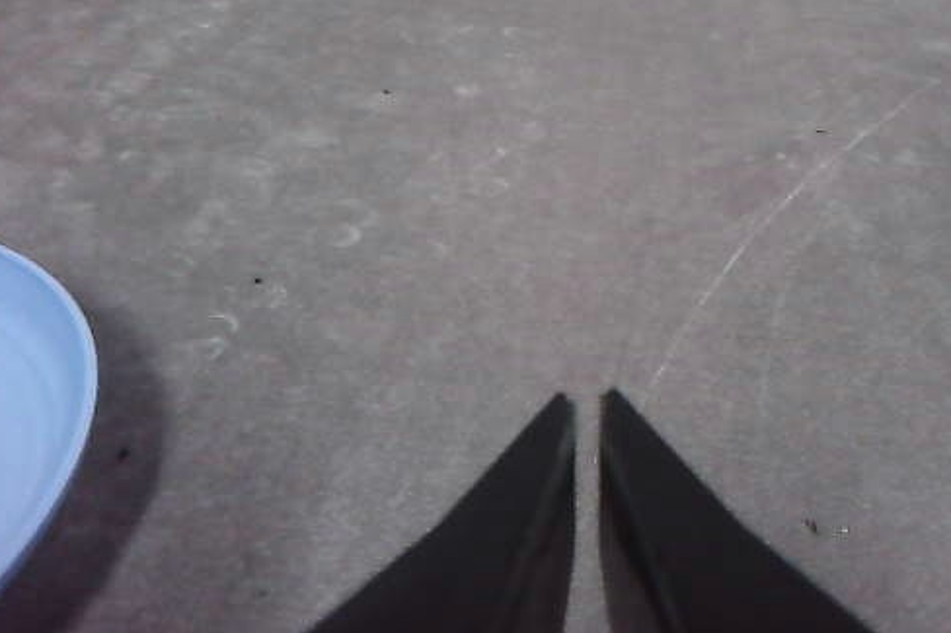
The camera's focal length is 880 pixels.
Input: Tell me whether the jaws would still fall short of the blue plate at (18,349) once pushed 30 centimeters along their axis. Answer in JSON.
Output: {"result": false}
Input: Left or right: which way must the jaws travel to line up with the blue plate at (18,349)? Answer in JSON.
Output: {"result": "left"}
